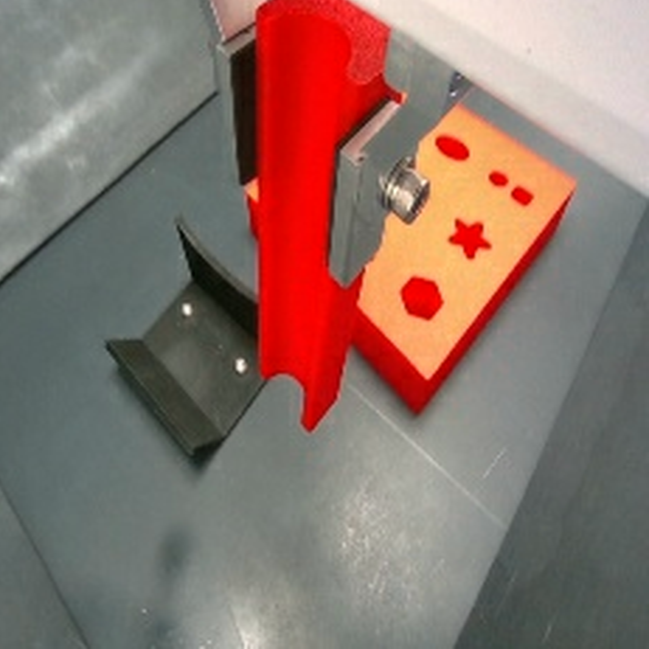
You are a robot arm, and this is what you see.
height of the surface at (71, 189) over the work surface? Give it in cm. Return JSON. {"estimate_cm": 2.0}
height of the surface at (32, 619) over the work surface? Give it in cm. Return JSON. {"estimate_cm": 2.6}
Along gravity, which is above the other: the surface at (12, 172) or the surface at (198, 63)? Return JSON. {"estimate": "surface at (12, 172)"}
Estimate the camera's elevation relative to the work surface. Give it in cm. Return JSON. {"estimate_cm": 36.2}
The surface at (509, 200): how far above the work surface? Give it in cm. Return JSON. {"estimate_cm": 5.1}
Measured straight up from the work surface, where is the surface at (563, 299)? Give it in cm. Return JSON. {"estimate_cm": 0.0}
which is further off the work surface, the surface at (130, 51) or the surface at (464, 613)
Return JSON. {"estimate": "surface at (130, 51)"}
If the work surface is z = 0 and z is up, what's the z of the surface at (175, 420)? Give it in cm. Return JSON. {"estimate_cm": 3.4}
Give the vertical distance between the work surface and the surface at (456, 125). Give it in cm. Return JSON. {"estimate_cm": 5.1}
